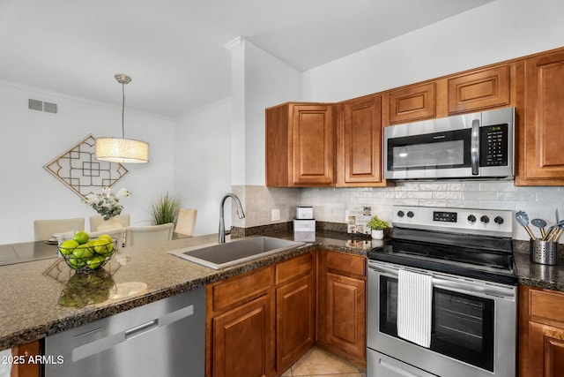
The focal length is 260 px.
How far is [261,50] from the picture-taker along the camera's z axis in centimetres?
244

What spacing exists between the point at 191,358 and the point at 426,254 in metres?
1.46

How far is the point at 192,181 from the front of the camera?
4.52m

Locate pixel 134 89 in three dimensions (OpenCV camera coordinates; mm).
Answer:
(-2007, -1342, 3510)

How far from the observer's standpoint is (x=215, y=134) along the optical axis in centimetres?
411

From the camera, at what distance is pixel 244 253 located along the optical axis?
2.11m

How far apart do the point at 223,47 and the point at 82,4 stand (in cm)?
106

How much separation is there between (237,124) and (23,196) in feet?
10.7

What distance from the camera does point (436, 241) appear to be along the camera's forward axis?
1.92 metres

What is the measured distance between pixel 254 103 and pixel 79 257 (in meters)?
1.73

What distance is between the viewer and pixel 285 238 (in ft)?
7.13

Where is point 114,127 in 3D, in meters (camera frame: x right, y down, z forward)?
(-2.74, -0.99, 4.21)

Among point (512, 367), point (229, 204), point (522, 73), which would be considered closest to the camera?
point (512, 367)

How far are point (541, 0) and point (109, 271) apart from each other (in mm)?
3076

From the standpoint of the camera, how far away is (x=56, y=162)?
3.65 meters

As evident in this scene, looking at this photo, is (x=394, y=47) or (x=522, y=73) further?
(x=394, y=47)

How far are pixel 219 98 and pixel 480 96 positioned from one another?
10.7 feet

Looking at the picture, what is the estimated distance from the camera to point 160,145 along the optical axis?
482 centimetres

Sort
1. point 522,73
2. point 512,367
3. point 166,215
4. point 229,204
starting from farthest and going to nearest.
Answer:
point 166,215 > point 229,204 > point 522,73 > point 512,367

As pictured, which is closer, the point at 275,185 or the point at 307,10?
the point at 307,10

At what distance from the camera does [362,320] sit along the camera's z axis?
1.82 meters

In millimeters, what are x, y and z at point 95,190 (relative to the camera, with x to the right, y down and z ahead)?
(-2914, 28, 4035)

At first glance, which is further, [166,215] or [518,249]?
[166,215]
